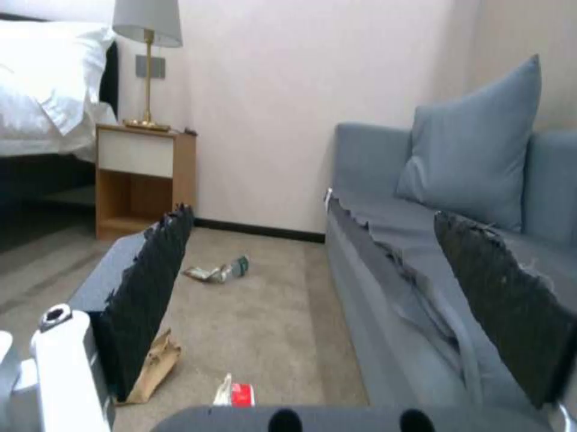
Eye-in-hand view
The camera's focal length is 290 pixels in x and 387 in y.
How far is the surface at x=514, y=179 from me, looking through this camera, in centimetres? 108.2 centimetres
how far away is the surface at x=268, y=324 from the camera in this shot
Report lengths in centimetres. 101.4 centimetres
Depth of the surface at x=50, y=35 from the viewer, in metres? 1.507 metres
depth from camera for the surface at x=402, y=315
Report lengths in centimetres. 49.9 centimetres
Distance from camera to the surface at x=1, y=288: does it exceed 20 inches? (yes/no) yes
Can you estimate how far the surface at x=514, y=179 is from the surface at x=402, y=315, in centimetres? 89.9 centimetres
